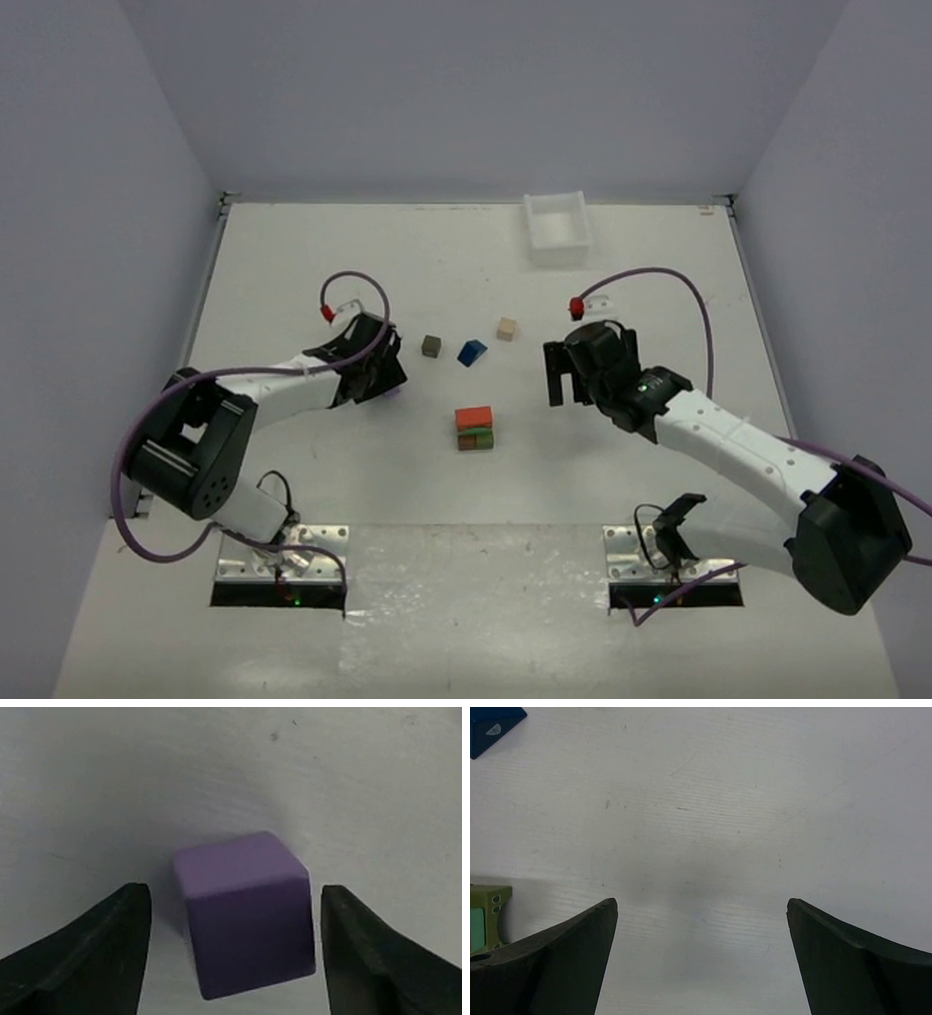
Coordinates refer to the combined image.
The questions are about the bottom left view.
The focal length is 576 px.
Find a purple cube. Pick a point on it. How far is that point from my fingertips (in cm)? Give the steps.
Where the fingertips would meet: pixel (228, 924), depth ≈ 14.8 cm
Purple cube: pixel (240, 899), depth ≈ 12.9 cm
Forward = object depth - fingertip depth = 12.9 - 14.8 = -1.9 cm
Right of the fingertips ≈ 0.4 cm
Down from the fingertips ≈ -0.9 cm
Distance = √(forward² + right² + down²) = √((-1.9)² + 0.4² + (-0.9)²) = 2.1 cm
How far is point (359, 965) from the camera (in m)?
0.093
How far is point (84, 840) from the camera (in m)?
0.147
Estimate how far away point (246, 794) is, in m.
0.155
